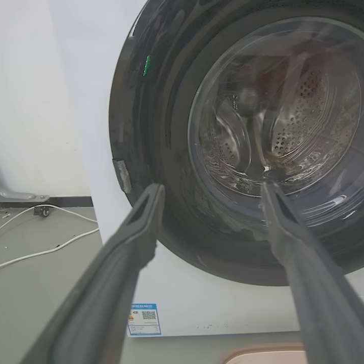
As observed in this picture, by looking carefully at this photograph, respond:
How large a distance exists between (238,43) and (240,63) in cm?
3.1

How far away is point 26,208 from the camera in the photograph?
3.840ft

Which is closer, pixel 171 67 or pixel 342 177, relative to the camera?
pixel 171 67

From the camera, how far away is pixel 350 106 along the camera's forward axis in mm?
342

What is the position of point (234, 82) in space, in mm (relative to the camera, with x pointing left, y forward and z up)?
(-72, 339, 139)

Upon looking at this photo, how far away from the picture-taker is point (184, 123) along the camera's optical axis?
0.337m

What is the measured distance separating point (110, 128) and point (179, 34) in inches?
5.41

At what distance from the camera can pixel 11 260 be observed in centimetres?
89.6

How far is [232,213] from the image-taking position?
0.410 metres

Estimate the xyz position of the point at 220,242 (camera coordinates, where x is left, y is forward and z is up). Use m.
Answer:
(-0.061, 0.399, -0.096)

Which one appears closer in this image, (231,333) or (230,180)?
(230,180)

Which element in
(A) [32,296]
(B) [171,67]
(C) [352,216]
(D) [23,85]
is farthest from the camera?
(D) [23,85]

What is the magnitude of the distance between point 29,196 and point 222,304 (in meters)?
0.968

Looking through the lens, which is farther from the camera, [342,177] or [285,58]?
[342,177]

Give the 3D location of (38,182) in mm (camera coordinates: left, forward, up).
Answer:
(595, 1126, 2)

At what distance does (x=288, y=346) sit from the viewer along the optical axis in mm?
407

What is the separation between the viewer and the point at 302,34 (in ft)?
0.917

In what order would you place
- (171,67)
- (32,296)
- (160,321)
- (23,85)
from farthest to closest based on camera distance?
(23,85) → (32,296) → (160,321) → (171,67)

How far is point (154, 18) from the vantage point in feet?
0.851

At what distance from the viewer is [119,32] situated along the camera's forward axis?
295 mm

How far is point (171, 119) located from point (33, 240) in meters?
0.893

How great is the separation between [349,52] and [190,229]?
1.075 feet

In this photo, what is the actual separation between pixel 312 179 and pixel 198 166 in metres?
0.211
